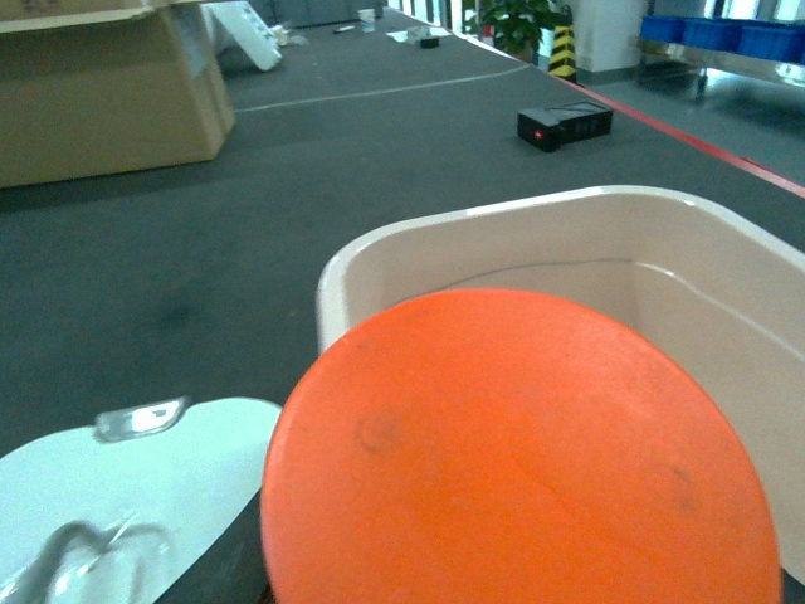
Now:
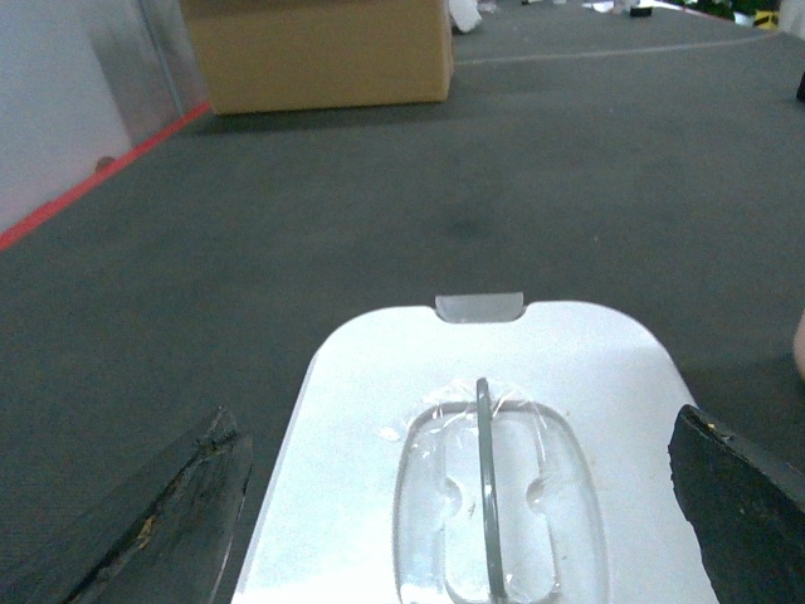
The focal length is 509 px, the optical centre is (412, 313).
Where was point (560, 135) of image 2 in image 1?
[308, 192]
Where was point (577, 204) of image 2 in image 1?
[292, 275]
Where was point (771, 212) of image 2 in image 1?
hidden
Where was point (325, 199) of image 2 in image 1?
[48, 296]
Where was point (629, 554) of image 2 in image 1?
out of view
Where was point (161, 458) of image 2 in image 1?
on the gripper
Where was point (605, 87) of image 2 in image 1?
[369, 131]
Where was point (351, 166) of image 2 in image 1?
[90, 251]
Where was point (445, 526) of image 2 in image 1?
out of view
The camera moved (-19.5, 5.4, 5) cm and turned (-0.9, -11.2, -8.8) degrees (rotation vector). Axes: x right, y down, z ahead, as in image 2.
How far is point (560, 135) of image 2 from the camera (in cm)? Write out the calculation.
In image 1: (308, 192)
Lens distortion: small
With the camera's turn undone = (308, 192) rotated by (0.9, 11.2, 8.8) degrees = (428, 179)
Parallax in x = 428 − 560 = -132 px
Pixels from centre = 428 − 412 = 16 px
Depth = (focal length × move right − pixels from centre × move ahead) / parallax = (509 × (-19.5) − 16 × 5) / (-132) = (-9925.5 − 80) / (-132) = -10005.5 / (-132) = 75.8 cm
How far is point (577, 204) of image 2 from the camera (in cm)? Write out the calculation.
In image 1: (292, 275)
Lens distortion: small
With the camera's turn undone = (292, 275) rotated by (0.9, 11.2, 8.8) degrees = (401, 258)
Parallax in x = 401 − 577 = -176 px
Pixels from centre = 401 − 412 = -11 px
Depth = (focal length × move right − pixels from centre × move ahead) / parallax = (509 × (-19.5) − (-11) × 5) / (-176) = (-9925.5 − (-55)) / (-176) = -9870.5 / (-176) = 56.1 cm
